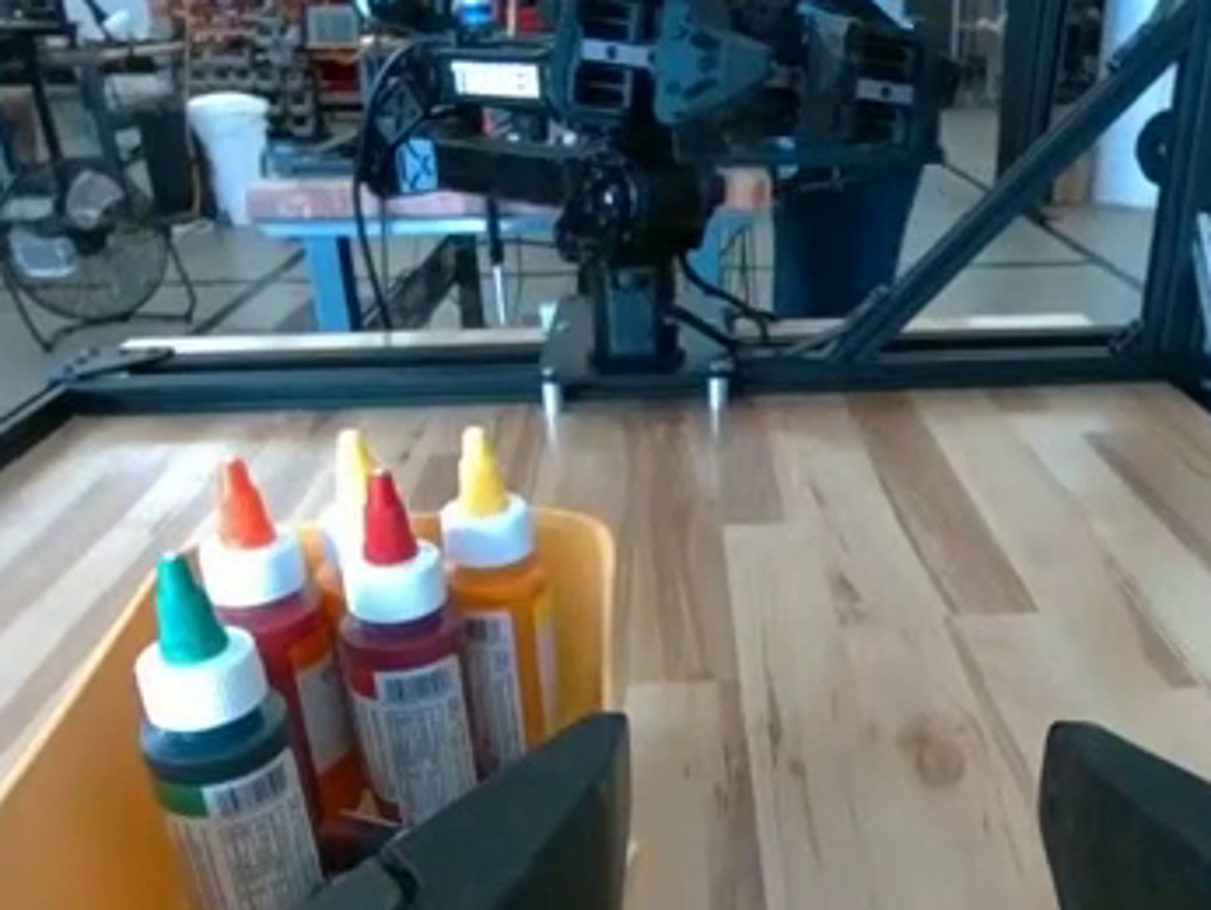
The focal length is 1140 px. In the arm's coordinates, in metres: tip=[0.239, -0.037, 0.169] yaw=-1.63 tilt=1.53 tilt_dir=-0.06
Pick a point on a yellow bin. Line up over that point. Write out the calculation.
Yellow bin: at (64, 859)
Where the gripper would land: below the image
Error right in the image ≈ -0.179 m
Error up in the image ≈ 0.133 m
Image right, in the arm's axes = (cos(yaw), sin(yaw)) = (cos(-1.63), sin(-1.63)) = (-0.059, -0.998)
Image up, in the arm's axes = (-sin(yaw), cos(yaw)) = (0.998, -0.059)
Move = error right · image right + error up · image up = -0.179 · (-0.059, -0.998) + 0.133 · (0.998, -0.059) = (0.143, 0.171) m
Goal = tip + move = (0.239, -0.037) + (0.143, 0.171) = (0.382, 0.134) m
Distance to move = √(0.143² + 0.171²) = 0.223 m
Lined up before moving (within 0.02 m)? 0.223 ≥ 0.02, so no
